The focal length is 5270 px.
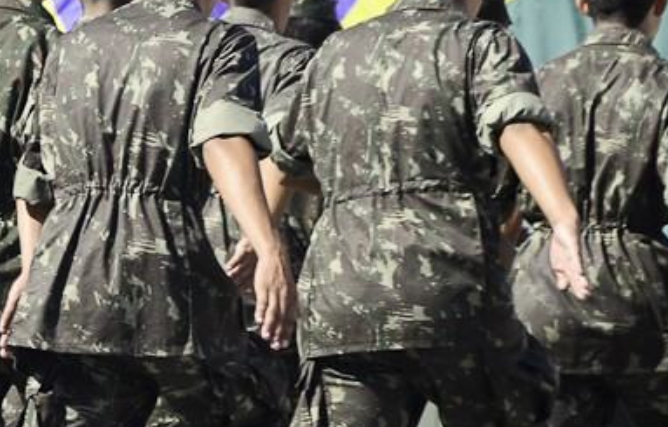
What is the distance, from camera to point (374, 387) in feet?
47.8

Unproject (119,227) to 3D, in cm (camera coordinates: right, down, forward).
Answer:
(-61, 4, 1496)

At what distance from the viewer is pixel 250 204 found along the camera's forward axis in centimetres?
1412

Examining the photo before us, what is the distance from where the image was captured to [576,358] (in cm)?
1650

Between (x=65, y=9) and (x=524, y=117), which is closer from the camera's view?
(x=524, y=117)

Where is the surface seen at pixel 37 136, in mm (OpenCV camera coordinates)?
(-890, -230, 15817)

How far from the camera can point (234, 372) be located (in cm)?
1533

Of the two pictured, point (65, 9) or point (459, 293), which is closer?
point (459, 293)

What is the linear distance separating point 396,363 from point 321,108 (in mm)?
952

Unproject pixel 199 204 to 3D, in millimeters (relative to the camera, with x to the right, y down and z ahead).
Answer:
(-391, -25, 15342)

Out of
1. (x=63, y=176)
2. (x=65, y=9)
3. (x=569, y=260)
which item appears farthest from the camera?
(x=65, y=9)

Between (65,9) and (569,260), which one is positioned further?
(65,9)

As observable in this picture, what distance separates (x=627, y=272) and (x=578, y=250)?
3439 millimetres

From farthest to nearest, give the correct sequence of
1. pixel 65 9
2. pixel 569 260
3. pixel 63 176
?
pixel 65 9, pixel 63 176, pixel 569 260

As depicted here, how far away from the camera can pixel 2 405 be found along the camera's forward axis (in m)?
18.1

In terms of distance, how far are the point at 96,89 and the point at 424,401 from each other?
52.2 inches

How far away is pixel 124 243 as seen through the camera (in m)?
14.9

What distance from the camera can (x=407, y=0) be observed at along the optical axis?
15073mm

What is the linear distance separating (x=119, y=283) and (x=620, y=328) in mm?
2184

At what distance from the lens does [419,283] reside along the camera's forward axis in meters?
14.4

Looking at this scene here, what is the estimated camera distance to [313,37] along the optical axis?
69.9ft

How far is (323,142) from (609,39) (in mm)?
2137

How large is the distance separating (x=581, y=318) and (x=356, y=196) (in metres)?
1.86
